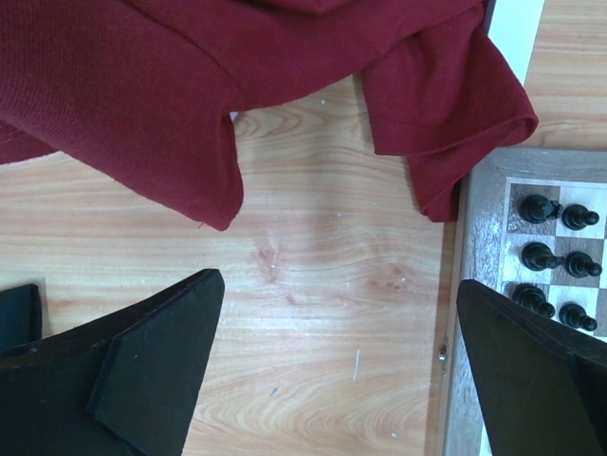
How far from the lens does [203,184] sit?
0.15 meters

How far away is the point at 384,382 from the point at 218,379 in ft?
0.40

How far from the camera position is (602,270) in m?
0.23

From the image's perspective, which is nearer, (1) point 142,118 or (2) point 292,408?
(1) point 142,118

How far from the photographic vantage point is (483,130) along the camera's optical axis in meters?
0.22

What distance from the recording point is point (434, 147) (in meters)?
0.24

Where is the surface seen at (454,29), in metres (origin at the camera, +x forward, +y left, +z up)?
(0.241, -0.092, 0.120)

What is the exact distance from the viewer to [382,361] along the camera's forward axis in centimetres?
28.7

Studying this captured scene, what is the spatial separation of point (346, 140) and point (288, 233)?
0.08 meters

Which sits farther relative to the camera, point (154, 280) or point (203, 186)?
point (154, 280)

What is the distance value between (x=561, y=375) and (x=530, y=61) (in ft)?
0.84

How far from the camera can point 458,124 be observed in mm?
235

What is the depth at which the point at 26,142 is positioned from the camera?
14.5cm

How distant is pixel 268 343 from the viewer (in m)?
0.30

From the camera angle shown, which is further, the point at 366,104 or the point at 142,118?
the point at 366,104

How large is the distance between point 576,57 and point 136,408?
0.31 m

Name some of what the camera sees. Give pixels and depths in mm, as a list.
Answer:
- table (310, 237): 290 mm

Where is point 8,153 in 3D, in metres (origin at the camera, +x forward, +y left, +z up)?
(0.150, 0.102, 0.026)
